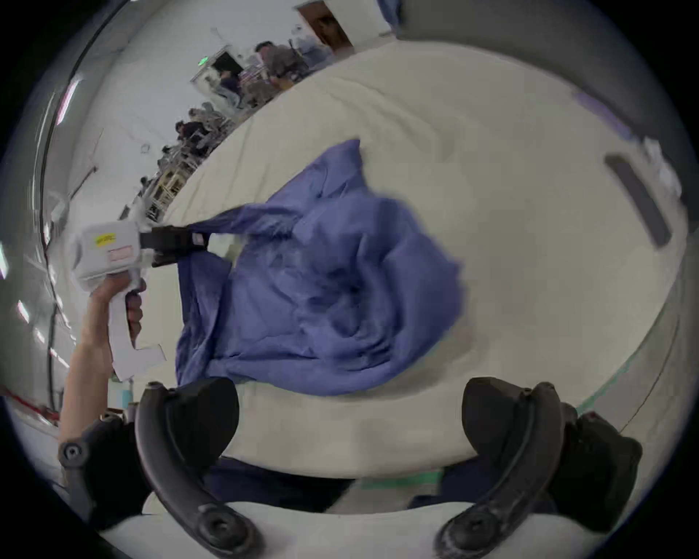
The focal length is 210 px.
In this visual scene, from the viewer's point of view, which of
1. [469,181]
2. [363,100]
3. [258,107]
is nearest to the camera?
[469,181]

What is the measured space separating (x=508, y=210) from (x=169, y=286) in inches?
33.97

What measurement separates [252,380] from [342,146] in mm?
364

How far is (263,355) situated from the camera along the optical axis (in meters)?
0.22

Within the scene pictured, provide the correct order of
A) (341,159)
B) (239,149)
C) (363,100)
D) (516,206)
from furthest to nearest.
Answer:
(239,149)
(363,100)
(341,159)
(516,206)

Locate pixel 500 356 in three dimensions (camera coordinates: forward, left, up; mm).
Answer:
(133, -123, -63)

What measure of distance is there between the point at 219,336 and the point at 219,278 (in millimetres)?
94

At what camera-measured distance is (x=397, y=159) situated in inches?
9.56

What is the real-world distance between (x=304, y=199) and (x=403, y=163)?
0.466 feet

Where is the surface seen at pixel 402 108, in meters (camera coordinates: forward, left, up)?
(0.281, -0.096, 0.308)

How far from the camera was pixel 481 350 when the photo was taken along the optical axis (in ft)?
0.47

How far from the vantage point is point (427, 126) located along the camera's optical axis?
0.24 meters

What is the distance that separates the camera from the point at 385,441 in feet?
0.49

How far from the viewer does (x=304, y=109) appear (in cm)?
47.6

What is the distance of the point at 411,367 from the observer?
0.17m

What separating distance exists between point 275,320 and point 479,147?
0.33 m

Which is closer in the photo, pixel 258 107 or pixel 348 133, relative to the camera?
pixel 348 133

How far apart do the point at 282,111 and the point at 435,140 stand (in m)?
0.67

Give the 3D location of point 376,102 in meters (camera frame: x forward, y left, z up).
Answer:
(0.324, -0.056, 0.366)

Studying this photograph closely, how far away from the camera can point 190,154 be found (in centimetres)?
316.7

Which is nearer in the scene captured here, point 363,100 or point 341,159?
point 341,159

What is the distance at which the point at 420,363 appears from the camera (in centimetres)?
16.2

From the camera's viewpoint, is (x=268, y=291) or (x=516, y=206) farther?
(x=268, y=291)
